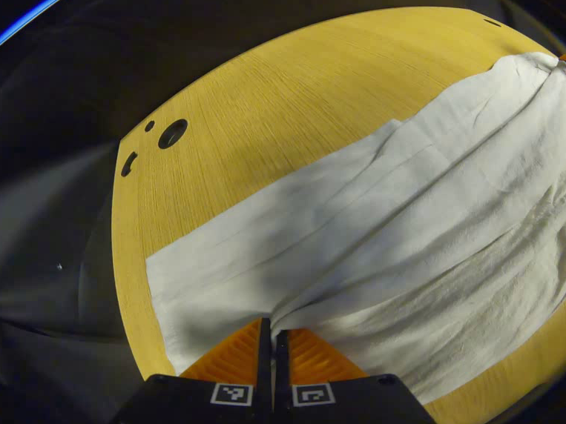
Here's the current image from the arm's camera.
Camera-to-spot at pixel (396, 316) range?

Roughly 4.5 inches.

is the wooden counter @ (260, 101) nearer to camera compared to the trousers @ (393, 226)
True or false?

false

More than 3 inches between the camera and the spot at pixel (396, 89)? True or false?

true

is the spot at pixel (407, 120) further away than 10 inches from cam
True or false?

false

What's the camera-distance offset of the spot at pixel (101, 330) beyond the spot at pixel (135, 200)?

3.1 inches farther.

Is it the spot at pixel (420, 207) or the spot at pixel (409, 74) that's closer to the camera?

I'd say the spot at pixel (420, 207).

